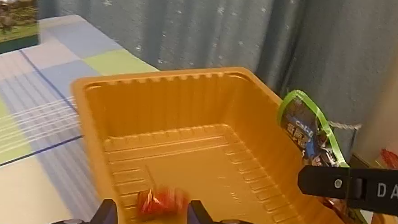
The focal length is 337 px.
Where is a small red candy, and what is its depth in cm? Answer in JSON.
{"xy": [159, 201], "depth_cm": 28.6}
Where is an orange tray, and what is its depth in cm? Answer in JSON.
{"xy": [162, 83], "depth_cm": 36.7}
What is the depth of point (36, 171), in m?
0.319
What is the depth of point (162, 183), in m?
0.324
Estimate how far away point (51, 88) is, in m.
0.442
